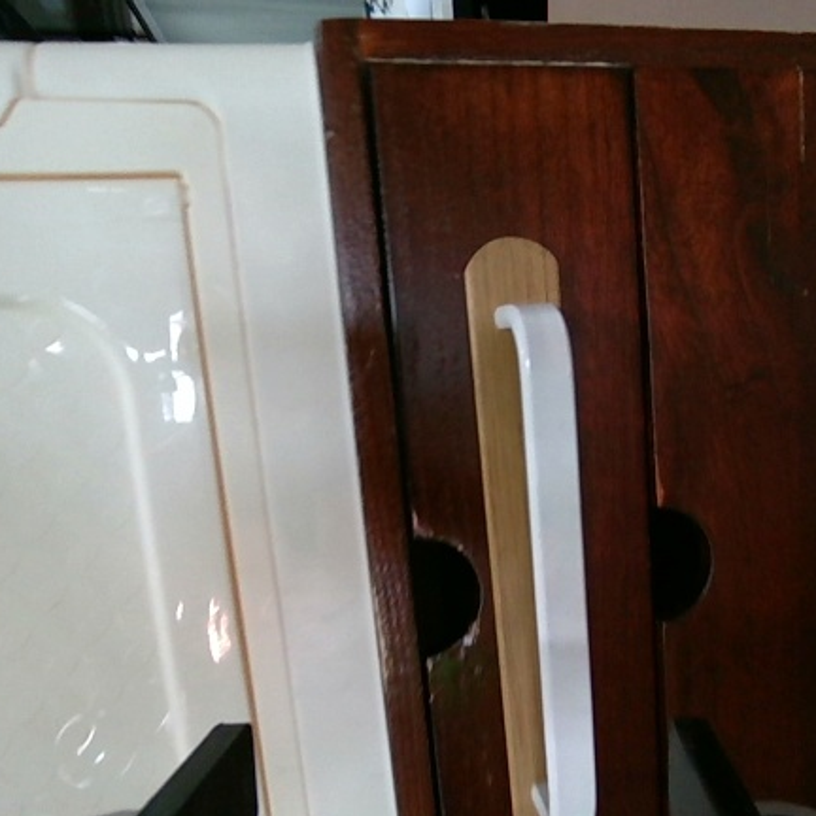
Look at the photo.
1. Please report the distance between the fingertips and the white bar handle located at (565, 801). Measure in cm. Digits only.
8.2
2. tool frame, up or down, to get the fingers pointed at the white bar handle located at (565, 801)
down
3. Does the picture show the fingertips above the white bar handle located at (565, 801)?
yes
